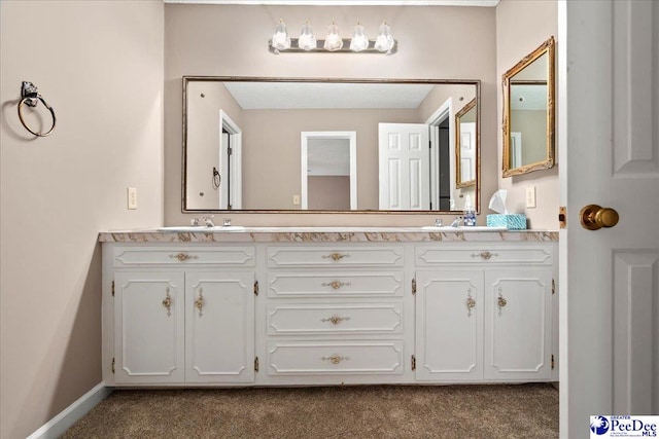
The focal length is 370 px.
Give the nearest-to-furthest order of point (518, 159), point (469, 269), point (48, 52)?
point (48, 52)
point (469, 269)
point (518, 159)

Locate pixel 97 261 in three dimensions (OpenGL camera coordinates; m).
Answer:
(-1.12, -0.20, -1.80)

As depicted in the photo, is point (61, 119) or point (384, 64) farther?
point (384, 64)

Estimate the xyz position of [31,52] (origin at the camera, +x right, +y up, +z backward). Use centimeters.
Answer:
(-112, 63, -141)

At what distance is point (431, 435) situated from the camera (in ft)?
5.08

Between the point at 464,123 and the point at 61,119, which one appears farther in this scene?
the point at 464,123

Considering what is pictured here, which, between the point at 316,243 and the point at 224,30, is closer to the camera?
the point at 316,243

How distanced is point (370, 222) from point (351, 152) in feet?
1.57

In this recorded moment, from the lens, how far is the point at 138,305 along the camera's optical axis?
1824 millimetres

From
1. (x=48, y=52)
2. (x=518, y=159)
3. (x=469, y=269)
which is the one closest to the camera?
(x=48, y=52)

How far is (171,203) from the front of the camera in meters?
2.47

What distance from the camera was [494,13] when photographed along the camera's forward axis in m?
2.51

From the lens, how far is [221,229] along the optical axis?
1968 millimetres

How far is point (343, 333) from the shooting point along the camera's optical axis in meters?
1.86

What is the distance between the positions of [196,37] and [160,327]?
1.85 metres

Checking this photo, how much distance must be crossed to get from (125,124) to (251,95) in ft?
2.62

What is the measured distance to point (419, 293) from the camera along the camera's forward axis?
6.13 ft

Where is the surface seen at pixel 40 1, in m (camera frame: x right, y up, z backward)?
(-1.12, 0.85, -1.44)

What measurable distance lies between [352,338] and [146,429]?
0.99 metres

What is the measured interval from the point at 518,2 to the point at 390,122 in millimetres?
1009

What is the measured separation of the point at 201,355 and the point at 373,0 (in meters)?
2.37

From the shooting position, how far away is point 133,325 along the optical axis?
5.98 ft

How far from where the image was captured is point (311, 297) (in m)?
1.85
